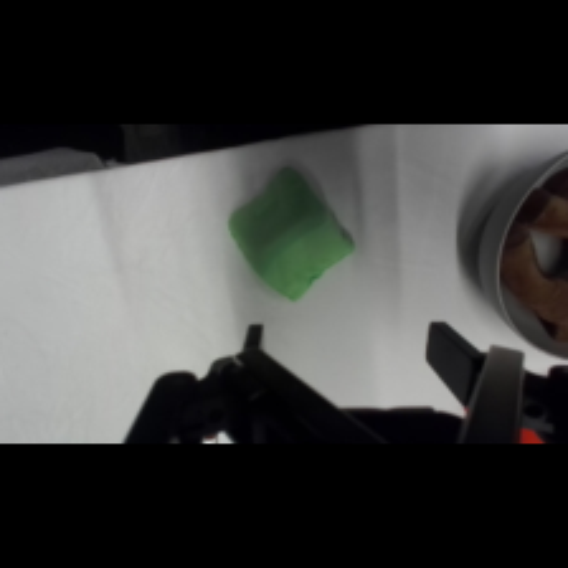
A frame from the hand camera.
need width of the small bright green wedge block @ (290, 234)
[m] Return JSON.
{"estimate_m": 0.082}

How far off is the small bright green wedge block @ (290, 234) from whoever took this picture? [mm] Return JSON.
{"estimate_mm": 256}

